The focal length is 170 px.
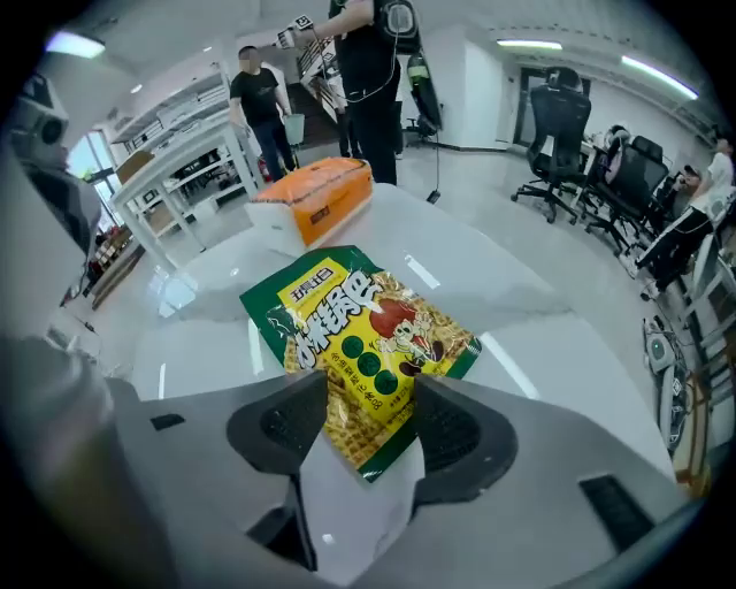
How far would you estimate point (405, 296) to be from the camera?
5.33 inches

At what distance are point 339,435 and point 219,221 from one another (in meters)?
2.569

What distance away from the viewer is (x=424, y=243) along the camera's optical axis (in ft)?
0.641

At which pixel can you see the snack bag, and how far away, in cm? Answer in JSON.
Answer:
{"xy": [358, 328], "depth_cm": 12.4}

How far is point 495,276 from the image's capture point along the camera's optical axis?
0.156 metres

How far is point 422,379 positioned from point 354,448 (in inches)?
2.66

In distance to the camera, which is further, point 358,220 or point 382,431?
point 358,220

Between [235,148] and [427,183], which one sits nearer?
[235,148]

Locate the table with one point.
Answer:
[541,345]

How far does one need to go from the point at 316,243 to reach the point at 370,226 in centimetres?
8.1

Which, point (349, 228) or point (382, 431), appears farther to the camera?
point (349, 228)

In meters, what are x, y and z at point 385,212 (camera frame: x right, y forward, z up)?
(0.022, 0.248, 0.114)

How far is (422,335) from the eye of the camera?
0.370 feet

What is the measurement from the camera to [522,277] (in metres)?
0.151

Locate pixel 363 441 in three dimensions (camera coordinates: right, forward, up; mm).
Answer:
(-4, 79, -86)

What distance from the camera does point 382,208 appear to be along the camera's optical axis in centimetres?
25.5

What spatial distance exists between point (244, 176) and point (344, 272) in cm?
97.3

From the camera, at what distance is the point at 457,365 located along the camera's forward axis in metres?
0.111

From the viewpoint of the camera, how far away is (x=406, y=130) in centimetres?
308.3
